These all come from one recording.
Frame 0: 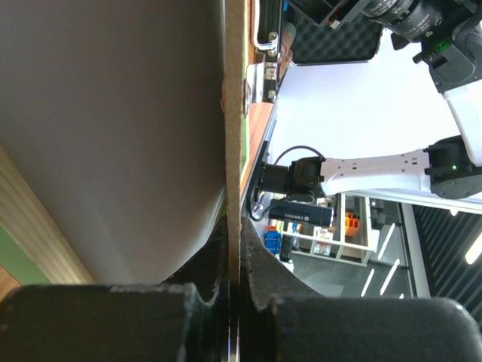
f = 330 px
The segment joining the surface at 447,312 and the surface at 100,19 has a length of 18.2 cm.
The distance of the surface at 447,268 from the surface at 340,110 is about 402.0 cm.
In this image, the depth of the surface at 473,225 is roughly 375.1 cm.
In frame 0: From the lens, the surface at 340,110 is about 93.1 cm away.
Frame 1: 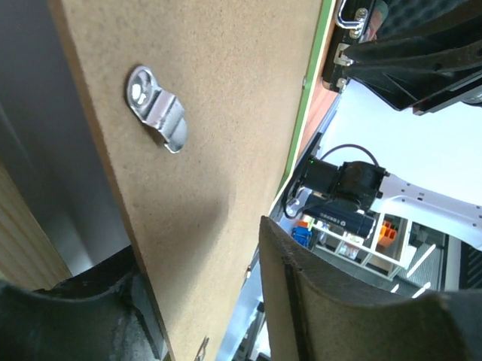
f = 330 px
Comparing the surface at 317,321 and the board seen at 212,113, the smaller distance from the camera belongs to the surface at 317,321.
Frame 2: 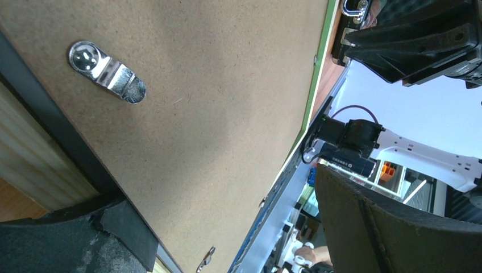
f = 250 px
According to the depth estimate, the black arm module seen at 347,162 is 95.1 cm from the camera.
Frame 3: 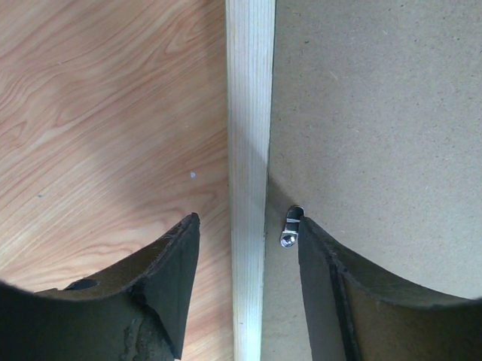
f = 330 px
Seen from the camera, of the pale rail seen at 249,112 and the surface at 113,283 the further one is the pale rail seen at 249,112.
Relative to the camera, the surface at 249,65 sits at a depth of 12.1 cm.
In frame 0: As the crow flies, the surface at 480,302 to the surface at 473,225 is 87.8 cm.
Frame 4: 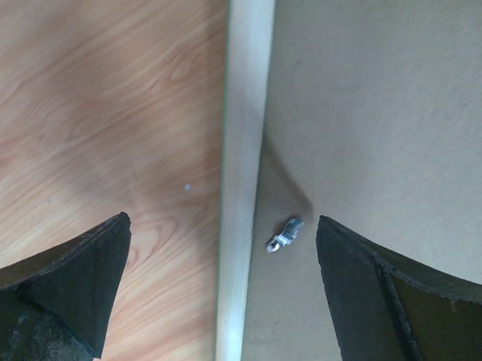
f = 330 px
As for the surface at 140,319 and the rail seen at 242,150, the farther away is the surface at 140,319.
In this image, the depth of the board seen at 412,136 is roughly 16.0 cm.
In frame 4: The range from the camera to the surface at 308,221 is 17.7 cm.
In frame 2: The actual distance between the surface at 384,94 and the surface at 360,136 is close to 35.1 cm.
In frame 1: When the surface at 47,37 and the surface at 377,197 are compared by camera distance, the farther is the surface at 377,197.
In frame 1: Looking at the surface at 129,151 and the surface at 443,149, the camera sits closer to the surface at 129,151.
